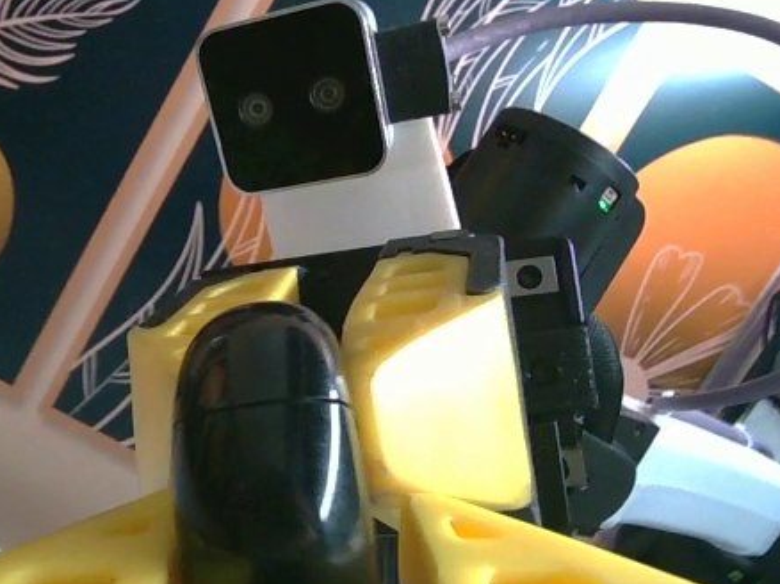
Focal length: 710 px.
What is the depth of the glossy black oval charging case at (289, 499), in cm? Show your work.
Actual size ≈ 2.0 cm
Edge pixels: (177, 511), (363, 492)
Size in the image = √((363 - 177)² + (511 - 492)²) = 187 px
Distance from the camera = focal length × actual size / size in the image = 710 × 2.0 / 187 = 7.6 cm
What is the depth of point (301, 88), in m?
0.17
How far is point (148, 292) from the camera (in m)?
0.67
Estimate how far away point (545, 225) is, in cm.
23.0
